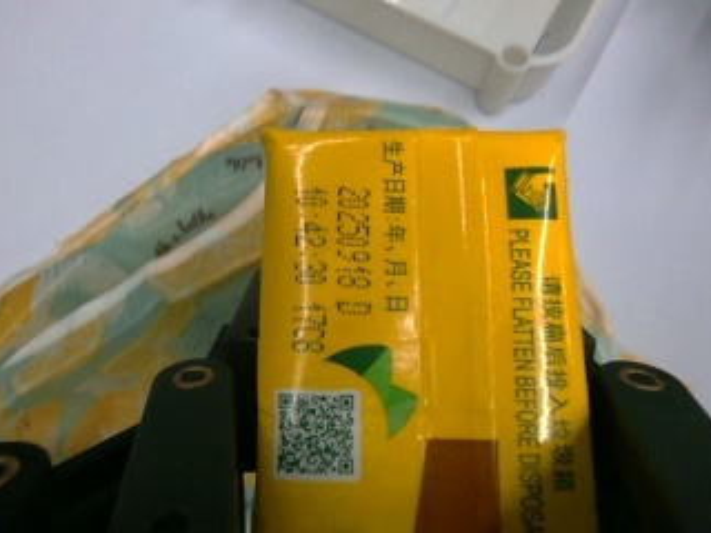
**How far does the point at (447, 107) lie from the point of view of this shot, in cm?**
25.9 centimeters

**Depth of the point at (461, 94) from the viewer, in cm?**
26.1 centimeters

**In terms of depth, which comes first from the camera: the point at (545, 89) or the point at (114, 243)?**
the point at (114, 243)

